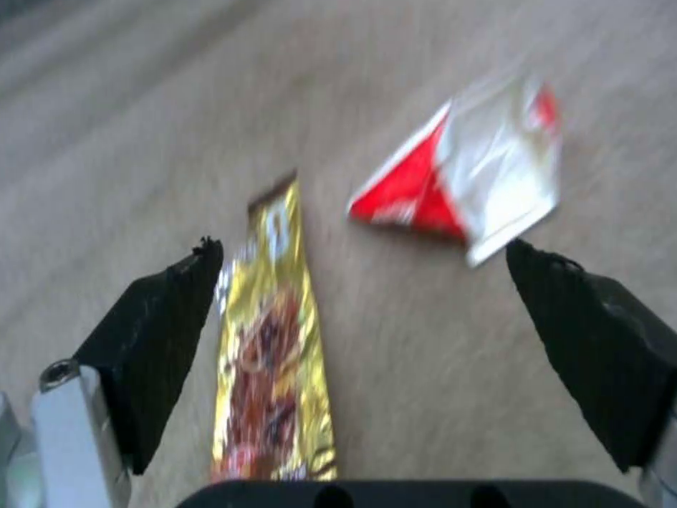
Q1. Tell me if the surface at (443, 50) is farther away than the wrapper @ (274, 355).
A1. yes

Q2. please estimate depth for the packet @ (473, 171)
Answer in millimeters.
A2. Close to 242mm.

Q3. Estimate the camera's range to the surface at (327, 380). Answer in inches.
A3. Close to 8.5in.

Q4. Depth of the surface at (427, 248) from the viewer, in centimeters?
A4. That's 24.3cm.

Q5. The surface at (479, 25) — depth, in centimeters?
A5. 35.3cm.

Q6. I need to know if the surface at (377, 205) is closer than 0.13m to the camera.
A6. no

